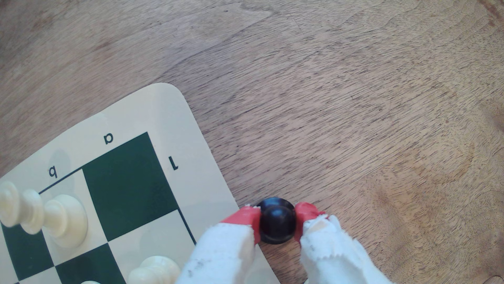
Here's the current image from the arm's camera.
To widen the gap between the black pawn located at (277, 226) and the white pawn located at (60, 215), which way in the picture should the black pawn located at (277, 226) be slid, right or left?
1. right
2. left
1
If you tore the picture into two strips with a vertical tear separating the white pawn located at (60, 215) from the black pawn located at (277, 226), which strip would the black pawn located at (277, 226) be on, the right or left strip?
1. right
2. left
1
